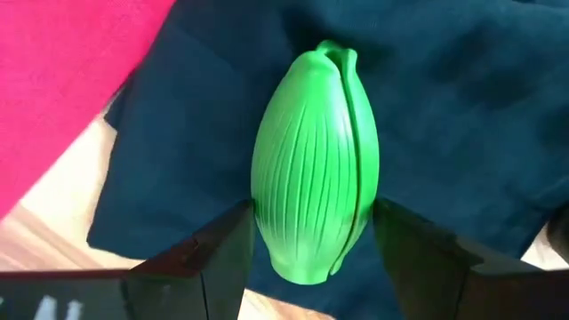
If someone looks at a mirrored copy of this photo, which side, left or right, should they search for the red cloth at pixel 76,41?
Right
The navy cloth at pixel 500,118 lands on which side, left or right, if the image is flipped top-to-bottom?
Right
